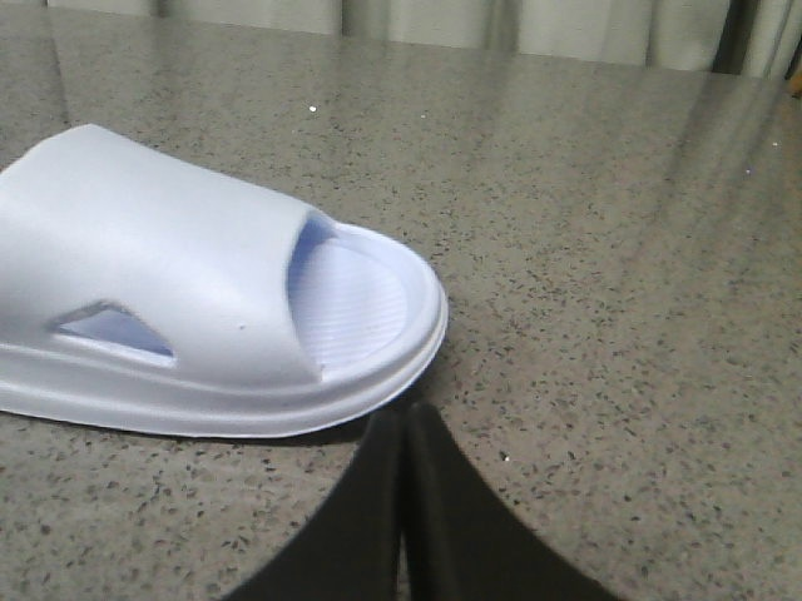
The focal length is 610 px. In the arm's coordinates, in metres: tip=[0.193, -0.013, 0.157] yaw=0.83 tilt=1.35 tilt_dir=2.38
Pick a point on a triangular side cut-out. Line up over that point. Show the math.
Triangular side cut-out: at (114, 331)
Going straight down, the gripper lands at: (395, 592)
Error right in the picture ≈ -0.079 m
Error up in the picture ≈ 0.057 m
Picture right, in the arm's axes = (cos(yaw), sin(yaw)) = (cos(0.83), sin(0.83)) = (0.675, 0.738)
Picture up, in the arm's axes = (-sin(yaw), cos(yaw)) = (-0.738, 0.675)
Move = error right * picture right + error up * picture up = -0.079 * (0.675, 0.738) + 0.057 * (-0.738, 0.675) = (-0.095, -0.020) m
Target = tip + move = (0.193, -0.013) + (-0.095, -0.020) = (0.098, -0.033) m
Distance to move = sqrt((-0.095)^2 + (-0.020)^2) = 0.097 m
Lined up to begin with (within 0.02 m)? 0.097 >= 0.02, so no
